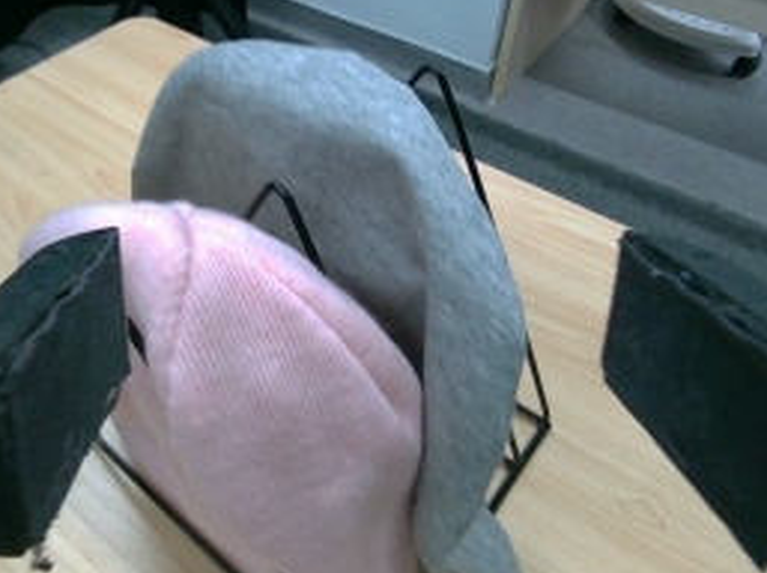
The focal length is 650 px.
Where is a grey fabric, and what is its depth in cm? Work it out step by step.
Pixel: (290, 114)
Endpoints: (203, 53), (505, 442)
Size in the image = sqrt((505 - 203)^2 + (442 - 53)^2) = 492 px
True size: about 17.2 cm
Depth = focal length * true size / size in the image = 650 * 17.2 / 492 = 22.7 cm
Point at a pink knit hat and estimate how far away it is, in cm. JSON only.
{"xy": [270, 410], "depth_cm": 17.1}
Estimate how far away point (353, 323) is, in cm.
17.8
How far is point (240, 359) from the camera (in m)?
0.17
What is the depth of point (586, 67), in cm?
162.0
